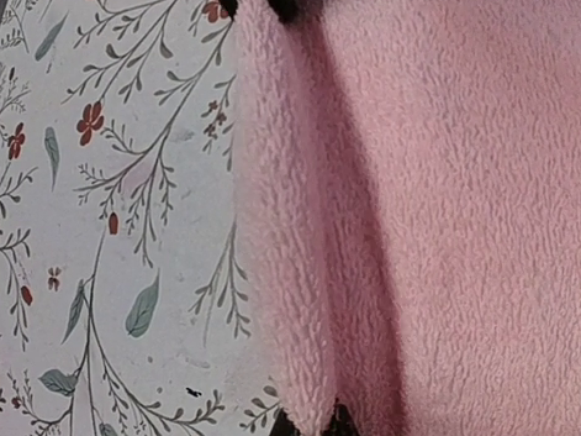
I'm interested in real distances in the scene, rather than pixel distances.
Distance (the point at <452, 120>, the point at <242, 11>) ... 0.063 meters
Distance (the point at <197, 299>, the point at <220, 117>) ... 0.061 meters
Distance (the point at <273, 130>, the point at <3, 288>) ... 0.174 meters
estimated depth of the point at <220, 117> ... 0.138 meters
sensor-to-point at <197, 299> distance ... 0.134 meters
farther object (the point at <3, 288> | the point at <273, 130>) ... the point at <3, 288>
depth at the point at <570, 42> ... 0.087 meters
